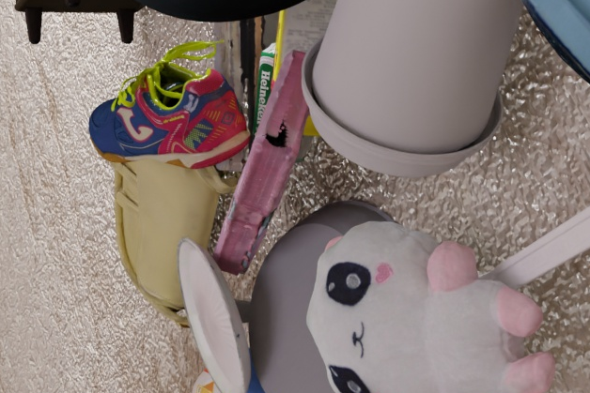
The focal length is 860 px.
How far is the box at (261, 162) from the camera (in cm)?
68.2
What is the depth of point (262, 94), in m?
0.734
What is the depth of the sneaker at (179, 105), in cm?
81.6
